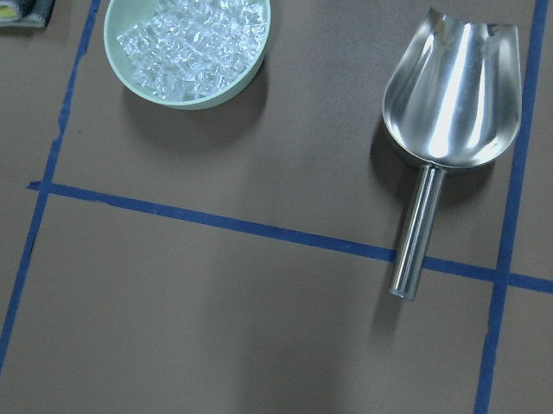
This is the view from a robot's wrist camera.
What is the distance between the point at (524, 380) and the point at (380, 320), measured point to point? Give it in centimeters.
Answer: 11.0
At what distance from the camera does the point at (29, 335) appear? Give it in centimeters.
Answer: 35.4
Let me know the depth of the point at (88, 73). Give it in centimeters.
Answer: 37.8
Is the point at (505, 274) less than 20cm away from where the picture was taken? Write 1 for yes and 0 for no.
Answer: 0
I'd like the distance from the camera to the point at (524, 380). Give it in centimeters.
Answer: 29.3
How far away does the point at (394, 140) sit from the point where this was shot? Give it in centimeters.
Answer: 28.6
